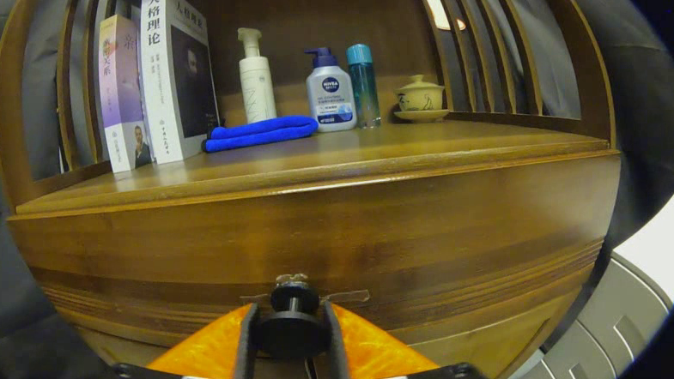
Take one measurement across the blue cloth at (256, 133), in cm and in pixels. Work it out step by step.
Real size: about 13.3 cm
Edges: (203, 142), (317, 123)
Apparent size = sqrt((317 - 203)^2 + (142 - 123)^2) = 116 px
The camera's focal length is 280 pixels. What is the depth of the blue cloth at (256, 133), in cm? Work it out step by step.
Depth = focal length * real size / apparent size = 280 * 13.3 / 116 = 32.1 cm
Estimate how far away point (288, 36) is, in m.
0.41
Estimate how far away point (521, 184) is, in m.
0.12
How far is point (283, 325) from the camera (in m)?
0.11
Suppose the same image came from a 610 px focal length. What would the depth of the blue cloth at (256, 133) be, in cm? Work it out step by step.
Depth = focal length * real size / apparent size = 610 * 13.3 / 116 = 69.9 cm
